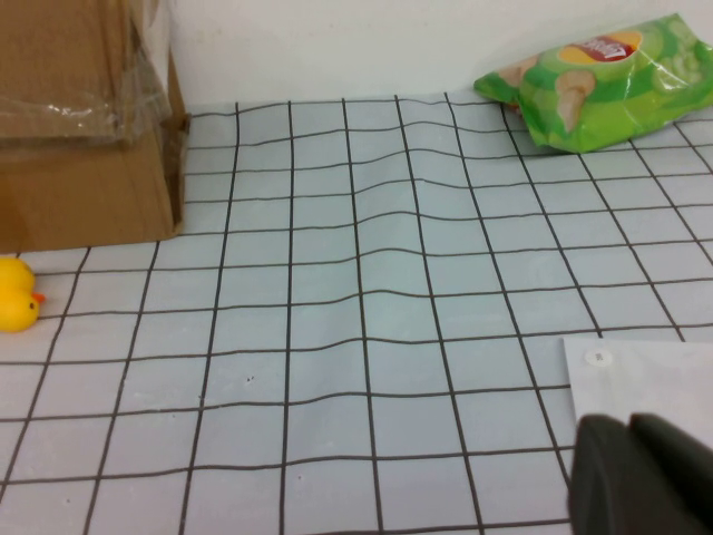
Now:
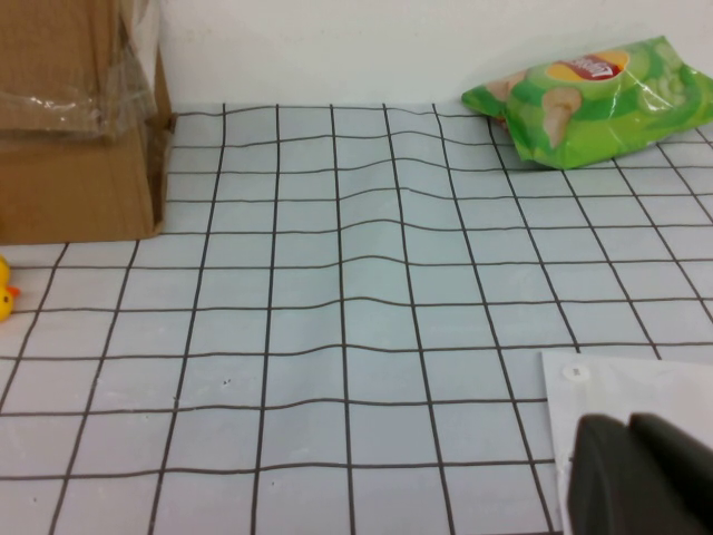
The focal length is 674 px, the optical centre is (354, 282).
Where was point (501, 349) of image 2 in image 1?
[522, 337]
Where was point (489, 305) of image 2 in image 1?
[509, 293]
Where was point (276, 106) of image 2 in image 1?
[289, 103]
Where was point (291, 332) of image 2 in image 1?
[312, 328]
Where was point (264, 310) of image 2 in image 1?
[284, 306]
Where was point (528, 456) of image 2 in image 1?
[553, 443]
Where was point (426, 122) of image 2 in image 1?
[438, 111]
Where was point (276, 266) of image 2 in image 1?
[294, 263]
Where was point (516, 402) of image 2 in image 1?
[539, 390]
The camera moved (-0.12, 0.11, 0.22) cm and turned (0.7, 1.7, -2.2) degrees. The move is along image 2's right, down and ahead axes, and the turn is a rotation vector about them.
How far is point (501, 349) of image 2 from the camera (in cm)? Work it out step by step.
Match in image 1: (522, 337)
Lens distortion: small
Corrected for the turn = (522, 337) rotated by (-0.7, -1.7, 2.2) degrees = (499, 351)
Parallax in x = 499 - 501 = -2 px, too small to triangulate
Depth ≈ 44.7 cm
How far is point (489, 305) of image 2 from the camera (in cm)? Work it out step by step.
Match in image 1: (509, 293)
Lens distortion: small
Corrected for the turn = (509, 293) rotated by (-0.7, -1.7, 2.2) degrees = (487, 307)
Parallax in x = 487 - 489 = -2 px, too small to triangulate
Depth ≈ 47.6 cm
